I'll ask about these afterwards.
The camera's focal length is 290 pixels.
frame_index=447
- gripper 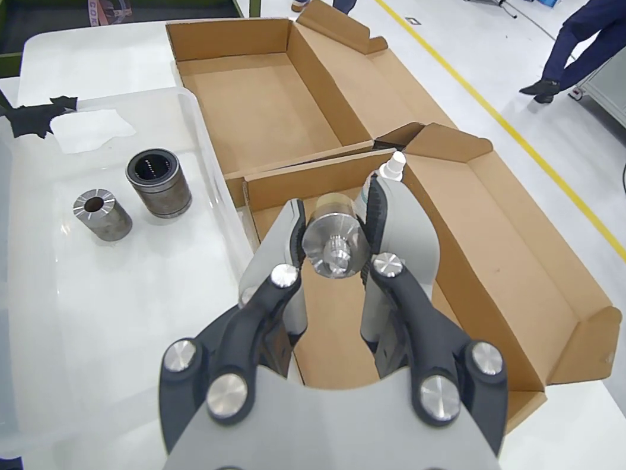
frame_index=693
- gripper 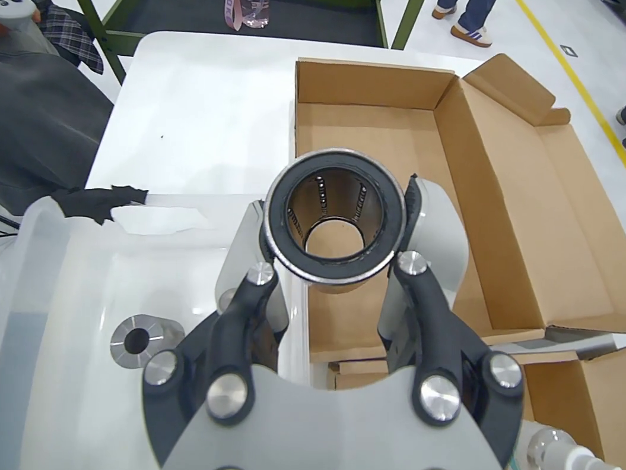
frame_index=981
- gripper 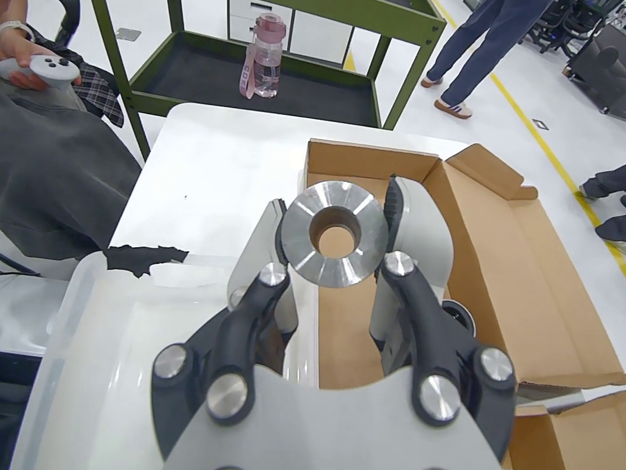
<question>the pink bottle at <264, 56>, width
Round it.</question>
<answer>0.10 m</answer>
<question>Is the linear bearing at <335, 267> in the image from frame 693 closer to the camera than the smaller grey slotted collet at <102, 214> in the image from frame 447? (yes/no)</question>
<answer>yes</answer>
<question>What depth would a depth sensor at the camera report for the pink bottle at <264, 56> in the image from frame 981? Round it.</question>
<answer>0.76 m</answer>
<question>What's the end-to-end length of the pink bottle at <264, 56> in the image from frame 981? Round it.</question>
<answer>0.22 m</answer>
